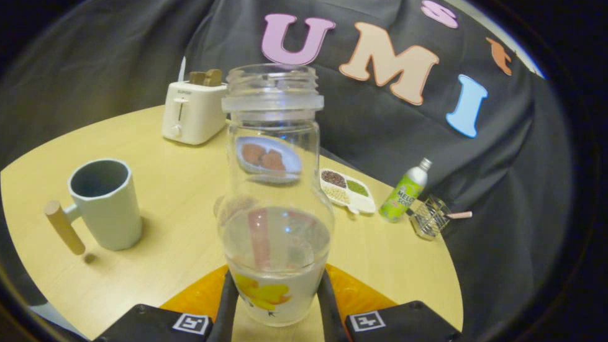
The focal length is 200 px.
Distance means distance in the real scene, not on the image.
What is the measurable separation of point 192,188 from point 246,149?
308 mm

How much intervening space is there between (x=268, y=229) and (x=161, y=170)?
37.1 cm

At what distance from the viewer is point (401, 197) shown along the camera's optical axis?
0.43 meters

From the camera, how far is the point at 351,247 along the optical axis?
1.093 ft

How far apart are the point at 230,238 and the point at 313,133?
66 millimetres

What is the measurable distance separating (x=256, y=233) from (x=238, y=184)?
0.03 m

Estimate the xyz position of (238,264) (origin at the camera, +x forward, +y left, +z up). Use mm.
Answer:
(85, 31, -52)

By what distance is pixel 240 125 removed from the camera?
0.07 metres

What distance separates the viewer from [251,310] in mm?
109

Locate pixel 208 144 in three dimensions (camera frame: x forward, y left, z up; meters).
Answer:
(0.487, 0.245, 0.083)

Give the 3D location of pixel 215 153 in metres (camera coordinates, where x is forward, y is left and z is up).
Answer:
(0.461, 0.212, 0.052)

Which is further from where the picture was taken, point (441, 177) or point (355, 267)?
point (441, 177)

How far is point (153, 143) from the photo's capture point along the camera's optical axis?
408 mm

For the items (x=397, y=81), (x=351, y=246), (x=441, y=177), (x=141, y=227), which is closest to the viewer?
(x=141, y=227)

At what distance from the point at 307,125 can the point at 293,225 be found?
4.7 cm

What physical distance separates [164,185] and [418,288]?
0.53 metres

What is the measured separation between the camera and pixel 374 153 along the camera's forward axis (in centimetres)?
76.8

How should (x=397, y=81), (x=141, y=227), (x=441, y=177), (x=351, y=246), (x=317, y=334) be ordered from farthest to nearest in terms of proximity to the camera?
(x=441, y=177), (x=397, y=81), (x=351, y=246), (x=141, y=227), (x=317, y=334)

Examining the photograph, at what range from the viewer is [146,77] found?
61.8 cm

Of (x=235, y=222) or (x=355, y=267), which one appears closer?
(x=235, y=222)

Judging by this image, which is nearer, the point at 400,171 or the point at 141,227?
the point at 141,227

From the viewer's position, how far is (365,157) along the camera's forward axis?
0.79m

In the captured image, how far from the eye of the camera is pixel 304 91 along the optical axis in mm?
75
